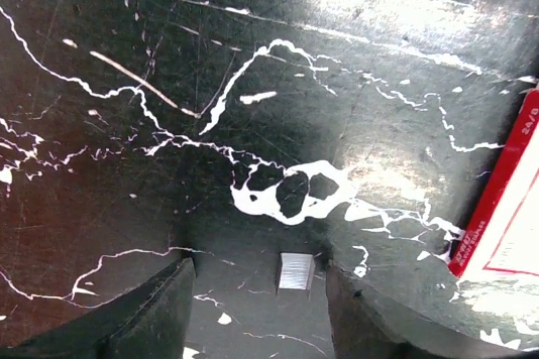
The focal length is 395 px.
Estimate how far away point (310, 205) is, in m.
0.14
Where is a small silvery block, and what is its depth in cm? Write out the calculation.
Location: (296, 273)
Opposite edges: (278, 270), (312, 275)
Apparent size = √((312 - 278)² + (275 - 270)²) = 34 px
Real size ≈ 1.4 cm
Distance from the camera = focal length · real size / apparent size = 395 · 1.4 / 34 = 16.3 cm
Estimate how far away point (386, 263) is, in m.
0.15
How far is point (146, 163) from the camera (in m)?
0.13
